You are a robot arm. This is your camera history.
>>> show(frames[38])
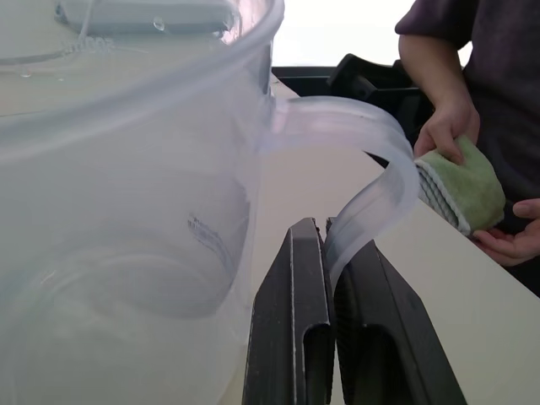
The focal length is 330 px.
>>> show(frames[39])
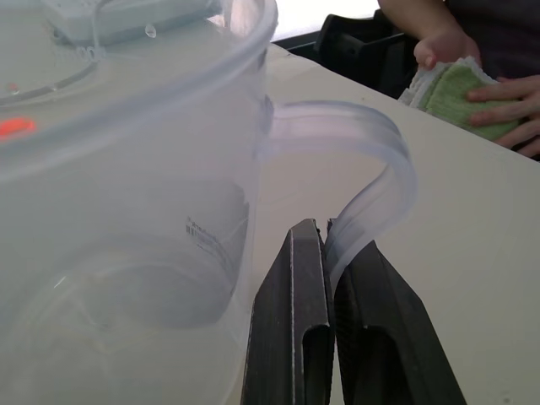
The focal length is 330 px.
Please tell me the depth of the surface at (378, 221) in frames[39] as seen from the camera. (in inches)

approx. 2.8 inches

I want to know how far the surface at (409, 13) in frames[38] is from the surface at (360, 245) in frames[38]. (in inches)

approx. 26.3 inches

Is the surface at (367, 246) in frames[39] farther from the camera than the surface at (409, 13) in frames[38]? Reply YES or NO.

NO

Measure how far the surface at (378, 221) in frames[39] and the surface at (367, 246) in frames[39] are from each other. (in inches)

approx. 0.2 inches

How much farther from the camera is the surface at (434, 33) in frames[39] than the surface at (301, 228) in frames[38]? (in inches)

16.6 inches

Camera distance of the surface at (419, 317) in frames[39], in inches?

approx. 2.4 inches

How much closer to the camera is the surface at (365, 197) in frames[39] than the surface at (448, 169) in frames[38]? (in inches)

14.2 inches

